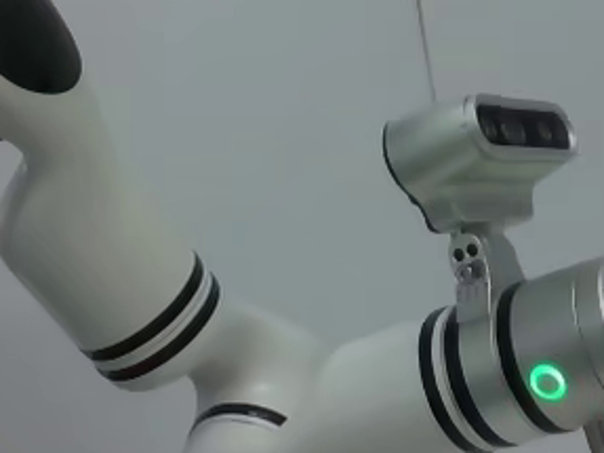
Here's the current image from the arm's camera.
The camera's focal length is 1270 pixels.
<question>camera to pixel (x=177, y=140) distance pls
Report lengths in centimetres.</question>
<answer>Maybe 85.4 centimetres.</answer>
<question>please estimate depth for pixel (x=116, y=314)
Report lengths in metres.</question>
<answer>Looks like 0.511 metres.</answer>
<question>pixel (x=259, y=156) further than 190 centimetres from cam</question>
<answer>no</answer>
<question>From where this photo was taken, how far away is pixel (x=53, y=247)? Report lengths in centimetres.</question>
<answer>49.8 centimetres, roughly.</answer>
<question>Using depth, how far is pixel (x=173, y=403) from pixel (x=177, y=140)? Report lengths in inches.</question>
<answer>Just about 6.8 inches.</answer>
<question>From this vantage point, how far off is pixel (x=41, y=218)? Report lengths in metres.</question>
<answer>About 0.494 metres.</answer>
